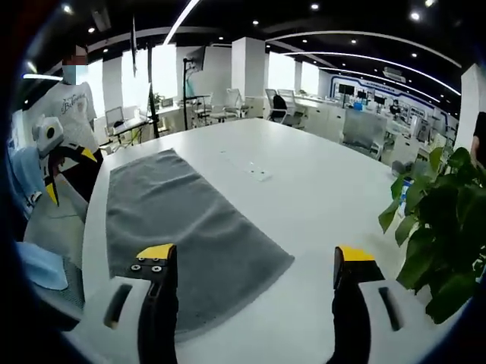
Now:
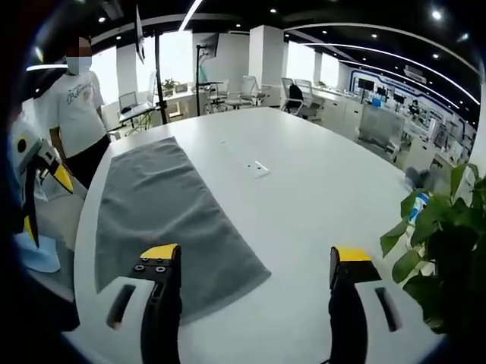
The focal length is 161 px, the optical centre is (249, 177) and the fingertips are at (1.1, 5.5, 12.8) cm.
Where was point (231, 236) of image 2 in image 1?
[252, 232]
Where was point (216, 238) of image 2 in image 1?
[238, 235]
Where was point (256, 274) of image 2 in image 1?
[282, 260]
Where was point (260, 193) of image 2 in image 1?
[268, 194]
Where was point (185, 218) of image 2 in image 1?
[204, 221]
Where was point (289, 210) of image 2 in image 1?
[297, 205]
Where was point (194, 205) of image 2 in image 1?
[210, 208]
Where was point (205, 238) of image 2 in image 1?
[227, 236]
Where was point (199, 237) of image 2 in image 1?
[221, 236]
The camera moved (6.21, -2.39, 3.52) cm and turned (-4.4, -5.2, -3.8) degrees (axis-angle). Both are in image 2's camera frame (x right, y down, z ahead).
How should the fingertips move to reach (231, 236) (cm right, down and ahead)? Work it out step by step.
Same point in image 1: (252, 232)
Lens distortion: small
Corrected for the turn = (252, 232) rotated by (4.4, 5.2, 3.8) degrees = (263, 219)
Shift in x = 263 − 231 = 32 px
Pixels from centre = 263 − 249 = 14 px
Depth = (focal length × move right − pixels from centre × move ahead) / shift = (161 × 6.21 − 14 × 3.52) / 32 = (999.81 − 49.28) / 32 = 950.53 / 32 = 29.7 cm
Right of the camera ≈ -3.3 cm
Down from the camera ≈ 11.7 cm
From the fingertips = (right, down, depth) − fingertips = (-3.3, 11.7, 29.7) − (1.1, 5.5, 12.8) = (-4.4, 6.2, 16.9) cm
Is that point where the fingertips would close? no
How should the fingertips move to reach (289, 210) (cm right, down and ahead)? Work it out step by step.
Same point in image 1: (297, 205)
Lens distortion: small
Corrected for the turn = (297, 205) rotated by (4.4, 5.2, 3.8) degrees = (311, 197)
Shift in x = 311 − 289 = 22 px
Pixels from centre = 311 − 249 = 62 px
Depth = (focal length × move right − pixels from centre × move ahead) / shift = (161 × 6.21 − 62 × 3.52) / 22 = (999.81 − 218.24) / 22 = 781.57 / 22 = 35.5 cm
Right of the camera ≈ 9.3 cm
Down from the camera ≈ 7.6 cm
From the fingertips = (right, down, depth) − fingertips = (9.3, 7.6, 35.5) − (1.1, 5.5, 12.8) = (8.2, 2.1, 22.7) cm
Is that point where the fingertips would close? no
